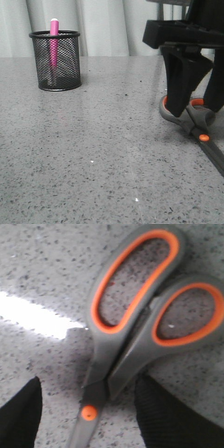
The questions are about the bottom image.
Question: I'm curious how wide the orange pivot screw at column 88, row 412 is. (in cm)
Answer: 1.1

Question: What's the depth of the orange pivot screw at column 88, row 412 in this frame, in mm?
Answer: 146

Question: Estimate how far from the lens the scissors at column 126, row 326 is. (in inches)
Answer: 5.4

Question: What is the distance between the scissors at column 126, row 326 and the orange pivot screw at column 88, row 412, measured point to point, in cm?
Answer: 6.0

